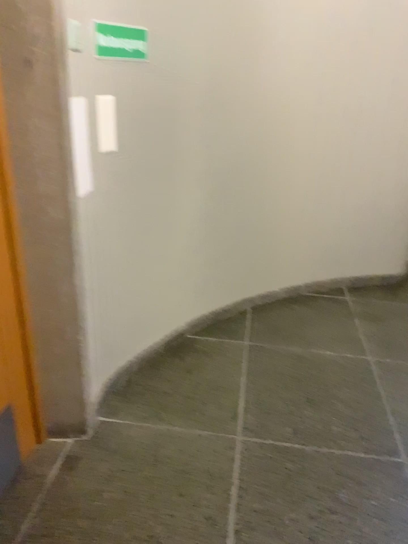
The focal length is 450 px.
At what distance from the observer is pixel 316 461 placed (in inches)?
70.5

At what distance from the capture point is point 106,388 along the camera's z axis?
2111 mm

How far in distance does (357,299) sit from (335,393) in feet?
3.65

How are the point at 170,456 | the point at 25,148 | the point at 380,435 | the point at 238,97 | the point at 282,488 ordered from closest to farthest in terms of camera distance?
the point at 25,148 → the point at 282,488 → the point at 170,456 → the point at 380,435 → the point at 238,97

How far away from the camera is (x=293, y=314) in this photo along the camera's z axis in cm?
288

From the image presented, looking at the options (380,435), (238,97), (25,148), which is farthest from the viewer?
(238,97)

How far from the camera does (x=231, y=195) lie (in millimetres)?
2555

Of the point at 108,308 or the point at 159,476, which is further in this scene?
the point at 108,308

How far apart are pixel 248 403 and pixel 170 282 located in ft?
2.45

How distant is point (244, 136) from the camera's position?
8.09ft

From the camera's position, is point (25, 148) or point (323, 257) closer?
point (25, 148)

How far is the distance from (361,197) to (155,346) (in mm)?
1753

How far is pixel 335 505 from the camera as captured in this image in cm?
161

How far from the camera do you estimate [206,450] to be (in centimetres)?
181

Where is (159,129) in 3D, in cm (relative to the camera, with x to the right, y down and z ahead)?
(-20, -61, 202)

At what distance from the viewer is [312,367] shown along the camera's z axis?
93.1 inches

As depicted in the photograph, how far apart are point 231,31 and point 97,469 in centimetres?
203

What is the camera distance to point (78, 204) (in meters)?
1.68

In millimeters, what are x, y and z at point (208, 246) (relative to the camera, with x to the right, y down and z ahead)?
(29, -111, 2557)

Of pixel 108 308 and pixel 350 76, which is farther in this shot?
pixel 350 76

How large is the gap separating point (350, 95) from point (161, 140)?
138cm

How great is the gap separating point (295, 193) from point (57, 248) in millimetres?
1761

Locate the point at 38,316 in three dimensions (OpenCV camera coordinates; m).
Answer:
(-0.59, 0.18, 1.62)
